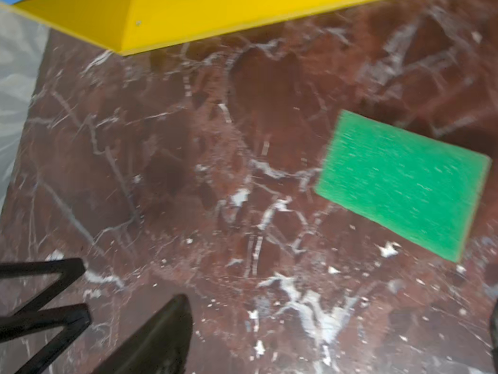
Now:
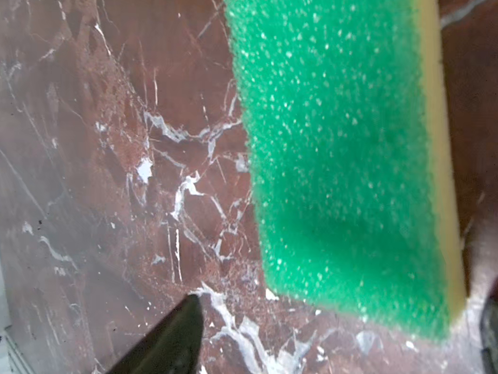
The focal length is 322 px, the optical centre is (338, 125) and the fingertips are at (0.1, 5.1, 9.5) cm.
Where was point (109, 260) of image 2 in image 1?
[173, 271]
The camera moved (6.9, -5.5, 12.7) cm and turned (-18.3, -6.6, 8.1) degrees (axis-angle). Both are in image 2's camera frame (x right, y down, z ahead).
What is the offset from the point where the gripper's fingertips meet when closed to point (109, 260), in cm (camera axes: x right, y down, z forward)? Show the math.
In image 1: (173, 271)
Lens distortion: small
Without the rotation = (173, 271) rotated by (18.3, 6.6, -8.1) degrees = (242, 172)
Shift in x = 242 - 109 = 133 px
Pixels from centre = 242 - 338 = -96 px
Depth = (focal length · move right - pixels from centre · move ahead) / shift = (322 · 6.9 - (-96) · 12.7) / 133 = (2221.8 - (-1219.2)) / 133 = 3441 / 133 = 25.9 cm
Right of the camera ≈ -18.5 cm
Down from the camera ≈ 10.2 cm
Offset = (right, down, depth) - fingertips = (-18.5, 10.2, 25.9) - (0.1, 5.1, 9.5) = (-18.6, 5.1, 16.4) cm
Would the fingertips close on that exact spot? no
